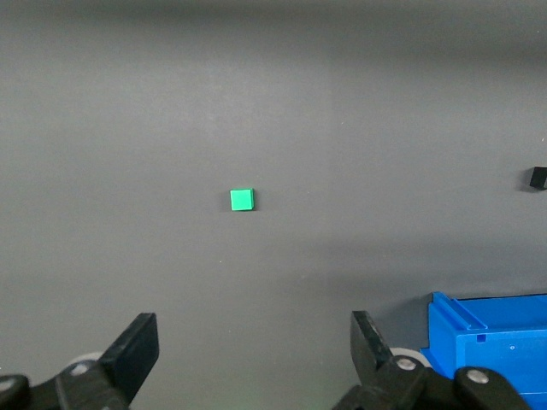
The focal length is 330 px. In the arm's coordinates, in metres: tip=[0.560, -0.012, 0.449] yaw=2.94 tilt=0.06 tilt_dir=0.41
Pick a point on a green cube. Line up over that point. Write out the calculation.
Green cube: pixel (241, 201)
Where the gripper would land: (283, 211)
Gap right in the image ≈ -0.072 m
Gap up in the image ≈ 0.024 m
Image right, in the arm's axes = (cos(yaw), sin(yaw)) = (cos(2.94), sin(2.94)) = (-0.980, 0.200)
Image up, in the arm's axes = (-sin(yaw), cos(yaw)) = (-0.200, -0.980)
Move = gap right * image right + gap up * image up = -0.072 * (-0.980, 0.200) + 0.024 * (-0.200, -0.980) = (0.066, -0.038) m
Target = tip + move = (0.560, -0.012) + (0.066, -0.038) = (0.626, -0.050) m
Length of the move = sqrt(0.066^2 + (-0.038)^2) = 0.076 m
Lined up before the move (within 0.02 m)? 0.076 >= 0.02, so no
